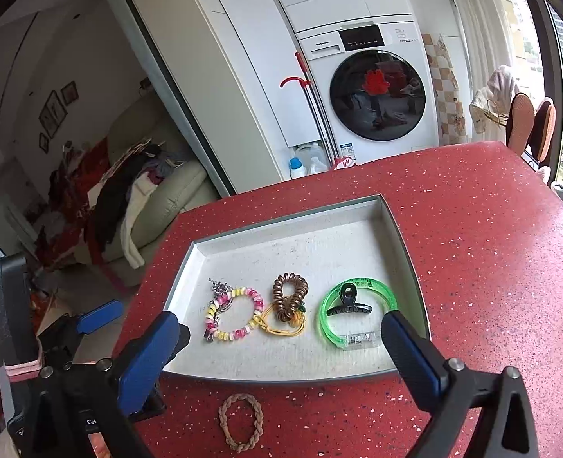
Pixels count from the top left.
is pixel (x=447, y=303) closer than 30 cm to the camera yes
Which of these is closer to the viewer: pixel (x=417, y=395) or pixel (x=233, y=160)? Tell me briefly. Pixel (x=417, y=395), by the look of it.
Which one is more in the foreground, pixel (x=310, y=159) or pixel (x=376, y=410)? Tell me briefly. That's pixel (x=376, y=410).
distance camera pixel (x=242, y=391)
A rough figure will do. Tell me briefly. That's 20 cm.
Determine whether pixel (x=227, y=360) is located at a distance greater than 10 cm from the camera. yes
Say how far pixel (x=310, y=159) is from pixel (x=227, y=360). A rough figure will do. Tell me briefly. Somewhere around 120 cm.
